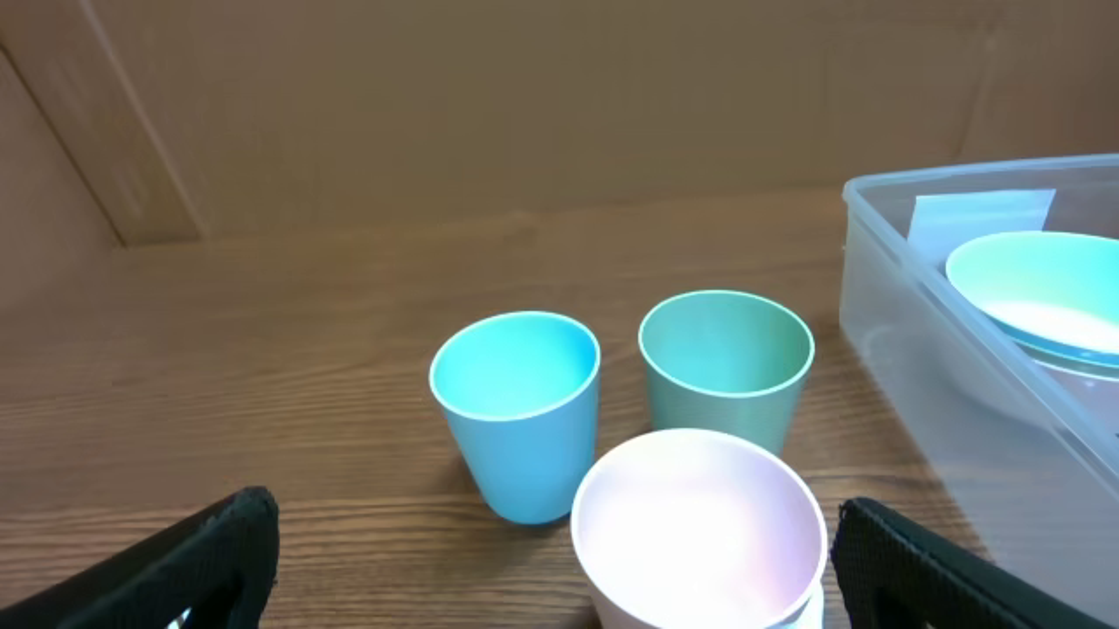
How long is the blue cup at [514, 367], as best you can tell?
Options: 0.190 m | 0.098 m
0.098 m

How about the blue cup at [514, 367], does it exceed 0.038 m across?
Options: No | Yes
Yes

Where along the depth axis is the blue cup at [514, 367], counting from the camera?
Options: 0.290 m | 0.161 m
0.290 m

